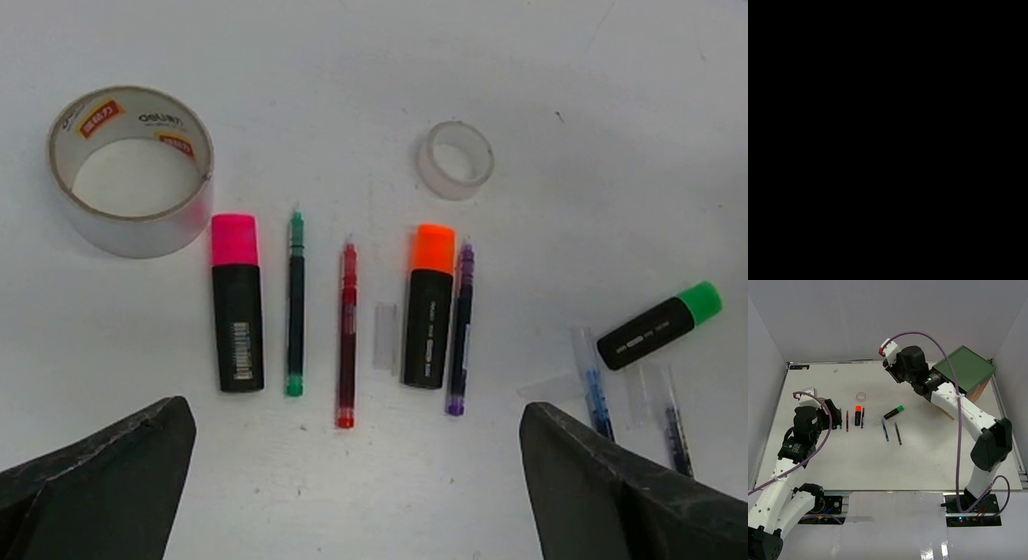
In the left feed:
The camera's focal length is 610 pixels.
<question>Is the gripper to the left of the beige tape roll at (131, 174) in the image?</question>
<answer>no</answer>
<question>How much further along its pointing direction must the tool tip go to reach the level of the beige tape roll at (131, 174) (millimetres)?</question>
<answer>226 mm</answer>
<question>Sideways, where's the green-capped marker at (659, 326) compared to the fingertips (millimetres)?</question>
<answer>right by 199 mm</answer>
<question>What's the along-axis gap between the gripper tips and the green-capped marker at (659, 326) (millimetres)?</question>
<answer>192 mm</answer>
